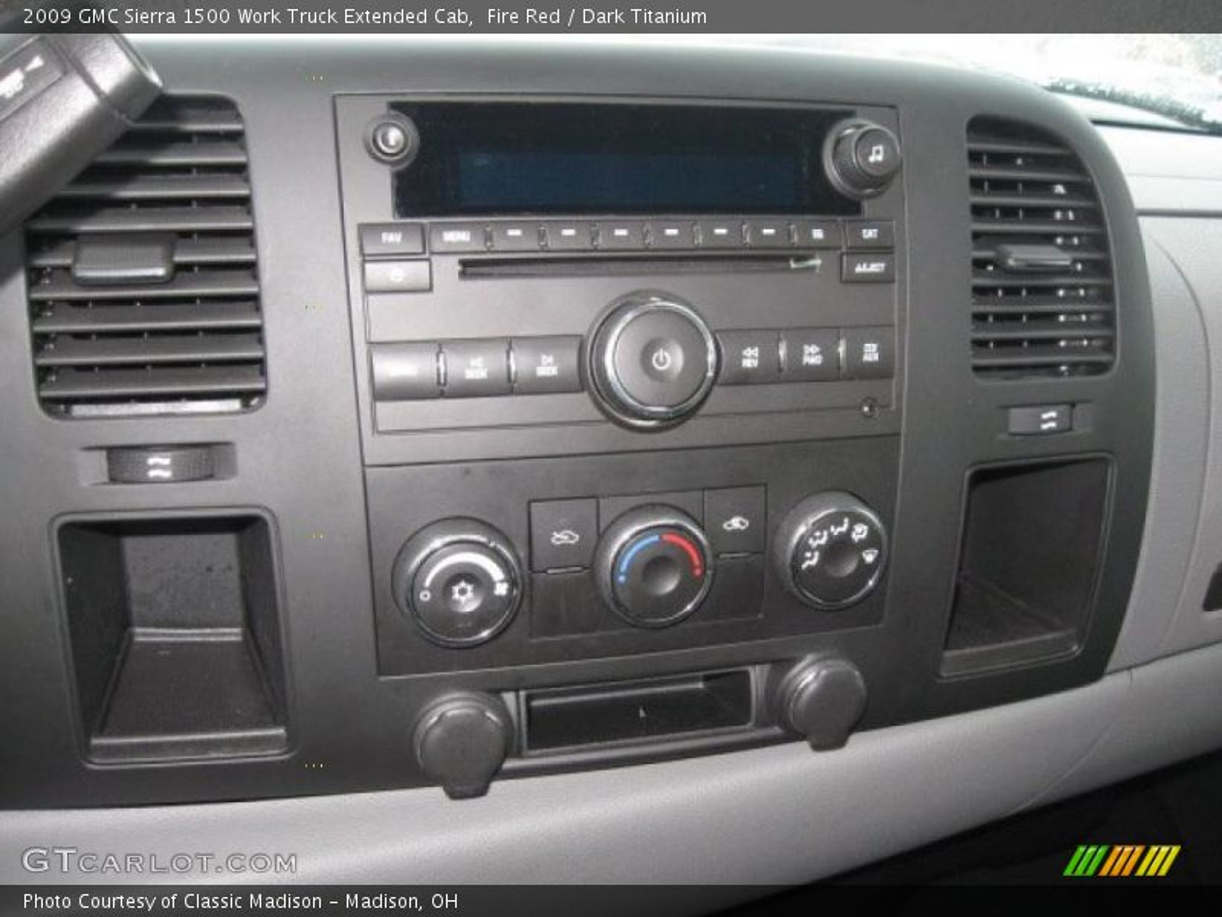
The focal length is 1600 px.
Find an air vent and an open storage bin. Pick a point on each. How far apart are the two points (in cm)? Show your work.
Air vent: pixel (151, 272), depth: about 53.1 cm
Open storage bin: pixel (174, 636), depth: about 63.9 cm
Offset across the image: about 13.4 cm
Depth offset = 63.9 - 53.1 = 10.8 cm
Straight-line distance = sqrt(offset across the image^2 + depth offset^2) = sqrt(13.4^2 + 10.8^2) = 17.2 cm
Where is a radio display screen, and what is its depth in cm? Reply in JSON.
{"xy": [614, 162], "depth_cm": 56.8}
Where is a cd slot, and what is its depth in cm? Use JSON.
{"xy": [627, 265], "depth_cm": 56.9}
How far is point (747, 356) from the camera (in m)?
0.582
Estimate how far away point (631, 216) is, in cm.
56.7
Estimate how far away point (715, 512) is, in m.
0.596
